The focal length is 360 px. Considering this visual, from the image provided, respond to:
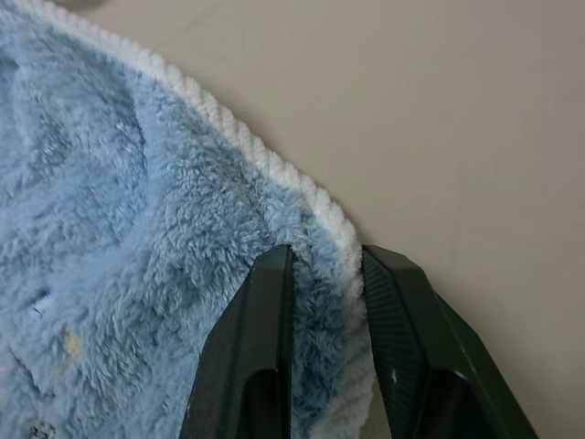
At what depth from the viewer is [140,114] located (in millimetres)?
102

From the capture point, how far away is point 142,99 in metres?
0.102

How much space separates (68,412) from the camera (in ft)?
0.280

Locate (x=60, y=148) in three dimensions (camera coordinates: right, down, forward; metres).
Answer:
(-0.072, -0.022, 0.112)

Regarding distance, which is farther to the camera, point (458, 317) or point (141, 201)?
point (141, 201)

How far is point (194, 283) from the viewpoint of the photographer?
0.092 m

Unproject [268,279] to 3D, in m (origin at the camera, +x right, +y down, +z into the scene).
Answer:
(-0.004, 0.013, 0.075)

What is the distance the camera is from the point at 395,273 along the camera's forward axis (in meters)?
0.076

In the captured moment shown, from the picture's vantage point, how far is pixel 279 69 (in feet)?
0.355

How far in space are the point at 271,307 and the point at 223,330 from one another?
1.0cm

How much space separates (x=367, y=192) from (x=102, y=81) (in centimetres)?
8.5

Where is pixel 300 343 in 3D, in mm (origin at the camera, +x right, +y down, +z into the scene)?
(3, 31, 89)

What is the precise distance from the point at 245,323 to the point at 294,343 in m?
0.027

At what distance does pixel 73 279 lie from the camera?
96 mm

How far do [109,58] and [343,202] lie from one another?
8.3cm

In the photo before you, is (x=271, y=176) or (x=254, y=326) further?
(x=271, y=176)

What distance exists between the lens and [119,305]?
0.288 feet

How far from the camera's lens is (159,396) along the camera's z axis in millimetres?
86

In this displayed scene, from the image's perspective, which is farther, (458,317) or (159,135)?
(159,135)

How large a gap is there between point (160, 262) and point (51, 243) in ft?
0.125

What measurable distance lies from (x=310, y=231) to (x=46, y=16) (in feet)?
0.362
